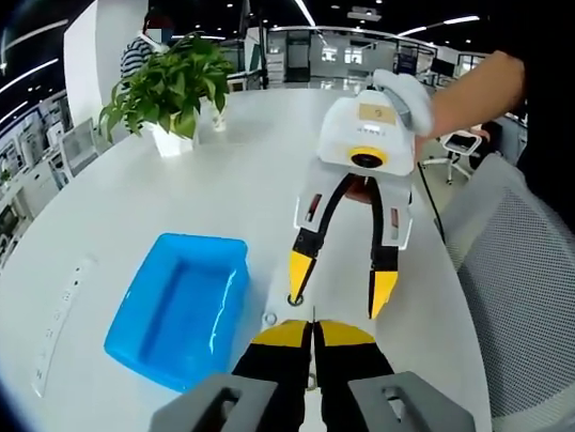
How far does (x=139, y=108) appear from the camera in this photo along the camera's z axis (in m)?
0.414

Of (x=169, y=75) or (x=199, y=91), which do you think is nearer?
(x=169, y=75)

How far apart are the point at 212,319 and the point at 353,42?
6264 millimetres

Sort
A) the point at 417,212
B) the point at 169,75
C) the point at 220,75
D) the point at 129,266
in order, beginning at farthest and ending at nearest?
the point at 220,75
the point at 169,75
the point at 417,212
the point at 129,266

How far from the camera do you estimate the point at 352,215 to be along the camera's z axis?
34.6 centimetres

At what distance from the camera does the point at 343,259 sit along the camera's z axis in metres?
0.279

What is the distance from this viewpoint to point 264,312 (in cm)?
22.8

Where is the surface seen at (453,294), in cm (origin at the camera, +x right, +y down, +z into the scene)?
(20.7, 10.1, 21.6)

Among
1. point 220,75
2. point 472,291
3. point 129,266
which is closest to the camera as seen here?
point 472,291

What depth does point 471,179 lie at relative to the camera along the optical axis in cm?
26.2

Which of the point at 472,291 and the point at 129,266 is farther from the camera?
the point at 129,266

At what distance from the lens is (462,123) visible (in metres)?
0.199

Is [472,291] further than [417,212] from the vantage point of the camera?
No

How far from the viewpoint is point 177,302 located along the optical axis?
23.4 centimetres

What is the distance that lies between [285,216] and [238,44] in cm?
562.7

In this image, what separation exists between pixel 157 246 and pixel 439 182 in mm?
2284

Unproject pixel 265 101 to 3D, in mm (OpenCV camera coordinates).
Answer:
(-134, -634, 1135)

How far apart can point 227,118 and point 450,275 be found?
0.935m

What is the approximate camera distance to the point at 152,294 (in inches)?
8.64

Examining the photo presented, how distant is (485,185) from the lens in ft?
0.757

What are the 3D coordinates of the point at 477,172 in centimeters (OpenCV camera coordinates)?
(28.7, -6.9, 25.1)

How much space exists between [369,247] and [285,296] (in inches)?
5.24

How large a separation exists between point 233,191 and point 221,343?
29.3 centimetres
